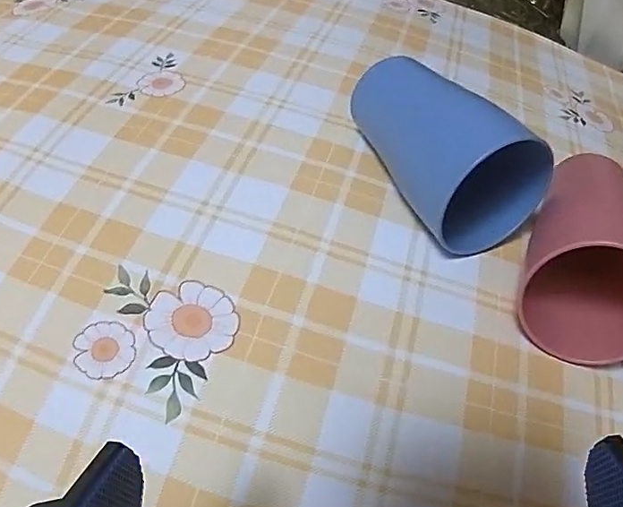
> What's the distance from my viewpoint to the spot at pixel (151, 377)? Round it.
20 centimeters.
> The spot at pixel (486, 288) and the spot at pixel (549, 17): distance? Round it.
53 centimeters.
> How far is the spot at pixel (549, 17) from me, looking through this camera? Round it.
62 centimeters.
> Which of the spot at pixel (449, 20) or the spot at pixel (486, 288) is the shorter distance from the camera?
The spot at pixel (486, 288).
